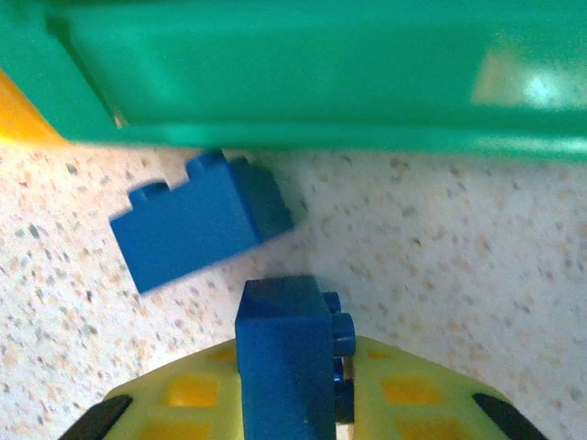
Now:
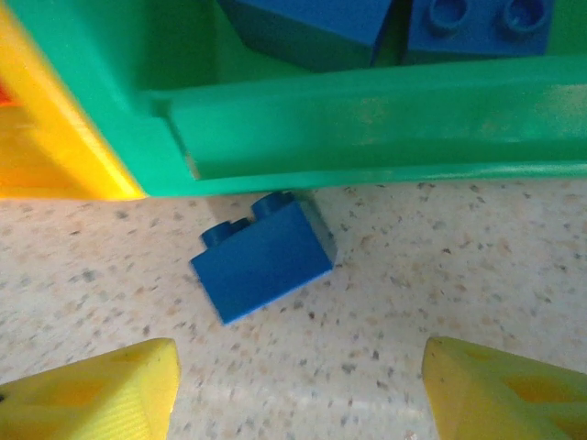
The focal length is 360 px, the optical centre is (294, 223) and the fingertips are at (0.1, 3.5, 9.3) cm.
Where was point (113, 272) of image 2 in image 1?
[59, 230]
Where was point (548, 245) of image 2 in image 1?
[534, 246]
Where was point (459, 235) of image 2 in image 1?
[432, 224]
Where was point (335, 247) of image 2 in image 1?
[291, 225]
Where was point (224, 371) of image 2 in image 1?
[164, 348]
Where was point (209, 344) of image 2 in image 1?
[151, 316]
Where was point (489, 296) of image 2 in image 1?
[459, 298]
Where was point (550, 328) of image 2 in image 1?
[526, 342]
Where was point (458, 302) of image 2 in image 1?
[423, 301]
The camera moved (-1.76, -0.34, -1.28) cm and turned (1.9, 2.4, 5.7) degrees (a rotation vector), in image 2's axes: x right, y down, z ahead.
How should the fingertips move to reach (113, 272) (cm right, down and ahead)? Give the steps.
Match in image 1: (59, 230)
Lens distortion: small
Corrected for the turn = (59, 230) rotated by (-1.9, -2.4, -5.7) degrees = (39, 267)
Shift in x = 39 - 113 = -74 px
Pixels from centre = 39 - 294 = -255 px
Depth = (focal length × move right - pixels from centre × move ahead) / shift = (360 × (-1.76) - (-255) × (-1.28)) / (-74) = (-633.6 - 326.4) / (-74) = -960 / (-74) = 13.0 cm
Right of the camera = (x - centre x) × depth / focal length = (113 - 294) × 13.0 / 360 = -6.5 cm
Down from the camera = (y - centre y) × depth / focal length = (272 - 223) × 13.0 / 360 = 1.8 cm
From the fingertips = (right, down, depth) - fingertips = (-6.5, 1.8, 13.0) - (0.1, 3.5, 9.3) = (-6.6, -1.7, 3.7) cm
Between the fingers? no
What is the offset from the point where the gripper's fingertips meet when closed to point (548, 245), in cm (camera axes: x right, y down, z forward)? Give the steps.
Match in image 1: (534, 246)
Lens distortion: small
Corrected for the turn = (534, 246) rotated by (-1.9, -2.4, -5.7) degrees = (515, 235)
Shift in x = 515 - 548 = -33 px
Pixels from centre = 515 - 294 = 221 px
Depth = (focal length × move right - pixels from centre × move ahead) / shift = (360 × (-1.76) - 221 × (-1.28)) / (-33) = (-633.6 - (-282.88)) / (-33) = -350.72 / (-33) = 10.6 cm
Right of the camera = (x - centre x) × depth / focal length = (548 - 294) × 10.6 / 360 = 7.5 cm
Down from the camera = (y - centre y) × depth / focal length = (245 - 223) × 10.6 / 360 = 0.6 cm
From the fingertips = (right, down, depth) - fingertips = (7.5, 0.6, 10.6) - (0.1, 3.5, 9.3) = (7.4, -2.9, 1.3) cm
Between the fingers? no
